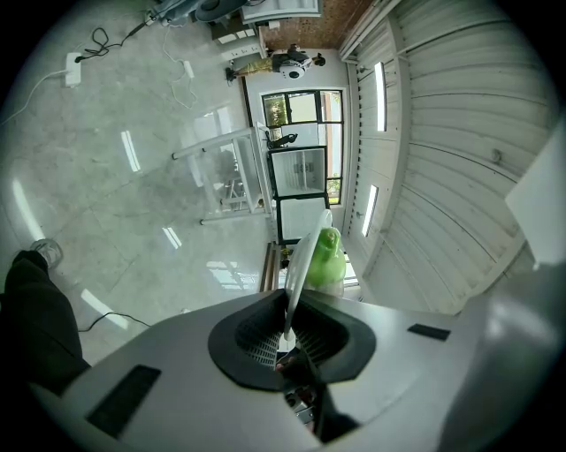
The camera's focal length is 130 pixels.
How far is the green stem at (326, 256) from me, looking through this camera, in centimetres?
Roughly 10.3 cm from the viewpoint.
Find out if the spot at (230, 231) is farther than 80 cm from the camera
Yes.
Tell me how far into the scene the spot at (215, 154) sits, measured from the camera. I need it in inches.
About 58.3 in.
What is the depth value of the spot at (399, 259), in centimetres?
It's roughly 197.1 cm from the lens.
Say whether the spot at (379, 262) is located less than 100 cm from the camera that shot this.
No.
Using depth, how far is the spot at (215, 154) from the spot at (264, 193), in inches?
Looks like 42.4 in.
